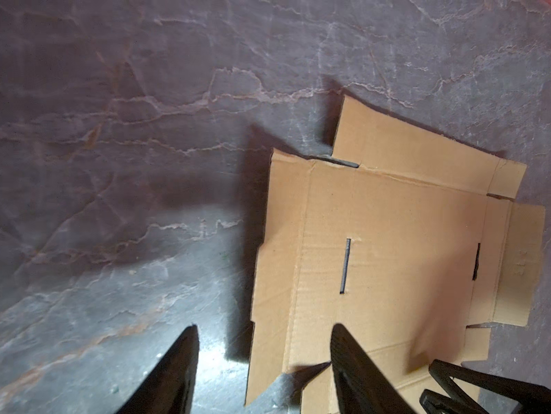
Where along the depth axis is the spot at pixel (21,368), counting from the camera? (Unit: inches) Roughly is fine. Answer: 4
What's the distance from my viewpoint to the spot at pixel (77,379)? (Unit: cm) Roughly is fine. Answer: 11
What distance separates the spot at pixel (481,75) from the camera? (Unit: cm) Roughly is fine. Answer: 24
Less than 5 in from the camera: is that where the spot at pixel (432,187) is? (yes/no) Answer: No
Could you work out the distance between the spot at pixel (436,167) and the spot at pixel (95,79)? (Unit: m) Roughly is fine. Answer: 0.26
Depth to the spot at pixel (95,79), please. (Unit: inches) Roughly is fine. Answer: 4
